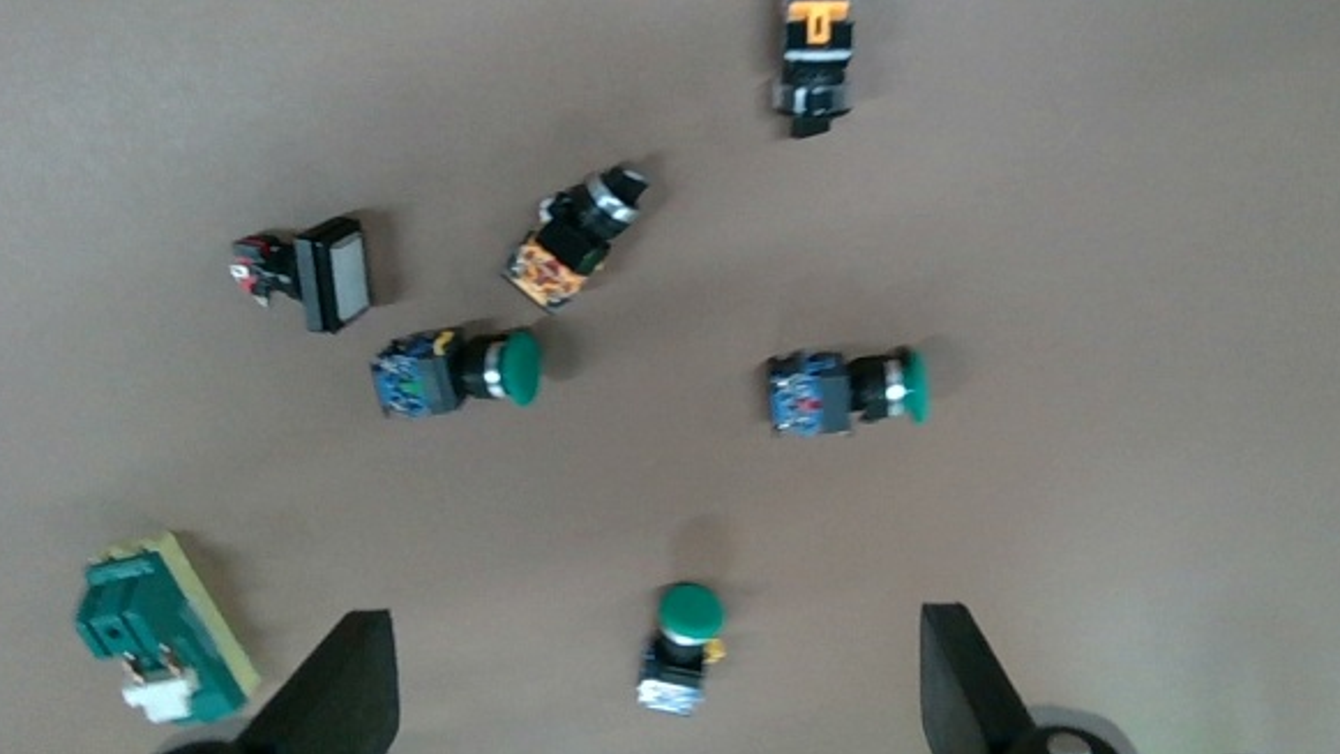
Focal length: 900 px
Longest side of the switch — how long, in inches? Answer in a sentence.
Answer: I'd guess 4.8 inches.
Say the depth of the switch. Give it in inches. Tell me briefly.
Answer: About 19.6 inches from the camera.
